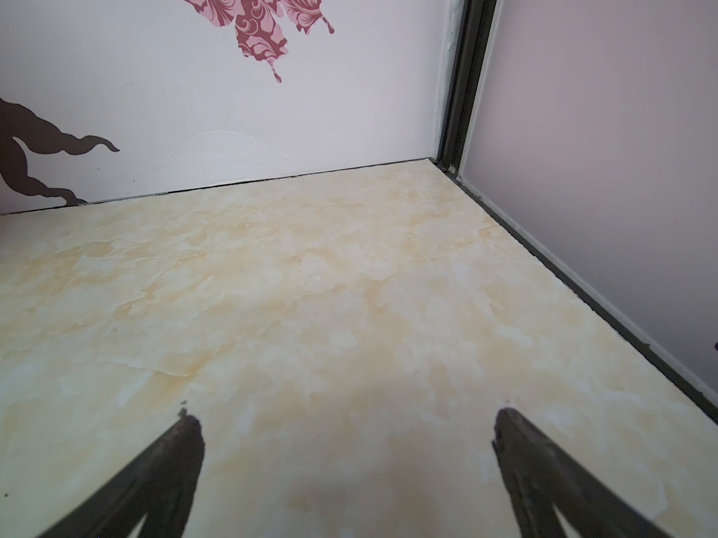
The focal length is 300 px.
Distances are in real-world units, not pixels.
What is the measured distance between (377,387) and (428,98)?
0.434m

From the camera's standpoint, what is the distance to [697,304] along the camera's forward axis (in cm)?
25.1

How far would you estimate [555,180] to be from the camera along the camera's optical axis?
1.128ft

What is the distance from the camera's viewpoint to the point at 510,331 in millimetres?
239

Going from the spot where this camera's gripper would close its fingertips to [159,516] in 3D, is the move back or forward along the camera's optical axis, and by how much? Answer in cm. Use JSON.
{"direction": "back", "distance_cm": 1.7}

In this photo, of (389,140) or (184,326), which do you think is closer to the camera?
(184,326)

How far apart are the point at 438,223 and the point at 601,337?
0.566 feet

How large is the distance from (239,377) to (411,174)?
1.110ft

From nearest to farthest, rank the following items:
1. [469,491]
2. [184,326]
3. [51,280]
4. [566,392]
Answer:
[469,491] < [566,392] < [184,326] < [51,280]

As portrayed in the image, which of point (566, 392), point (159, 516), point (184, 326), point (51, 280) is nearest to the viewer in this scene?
point (159, 516)

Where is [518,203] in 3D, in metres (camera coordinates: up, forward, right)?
(0.081, 0.398, 0.207)

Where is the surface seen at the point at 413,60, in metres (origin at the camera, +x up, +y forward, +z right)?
(0.288, 0.436, 0.080)

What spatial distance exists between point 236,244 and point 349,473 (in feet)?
0.754

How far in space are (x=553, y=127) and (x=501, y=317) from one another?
0.225 metres

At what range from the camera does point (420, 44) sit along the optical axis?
427 millimetres

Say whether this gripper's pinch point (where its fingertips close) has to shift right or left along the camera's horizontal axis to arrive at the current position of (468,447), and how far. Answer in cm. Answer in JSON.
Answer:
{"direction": "right", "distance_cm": 6.7}

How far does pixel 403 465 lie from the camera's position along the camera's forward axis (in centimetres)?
17.4

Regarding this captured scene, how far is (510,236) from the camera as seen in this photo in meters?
0.326

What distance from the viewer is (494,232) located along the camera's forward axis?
1.092 ft

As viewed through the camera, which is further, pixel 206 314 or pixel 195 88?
pixel 195 88

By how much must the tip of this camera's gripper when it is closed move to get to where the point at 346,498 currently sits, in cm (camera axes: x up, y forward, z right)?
(-6.5, 6.6, -0.2)

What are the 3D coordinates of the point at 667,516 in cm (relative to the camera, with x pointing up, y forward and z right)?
(-11.5, 16.2, 15.3)

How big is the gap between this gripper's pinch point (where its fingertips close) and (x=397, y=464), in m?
0.099

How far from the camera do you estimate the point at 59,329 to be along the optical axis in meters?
0.233

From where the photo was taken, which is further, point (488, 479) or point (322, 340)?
point (322, 340)

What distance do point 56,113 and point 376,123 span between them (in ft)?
1.369

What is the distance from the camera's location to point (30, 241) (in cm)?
31.4
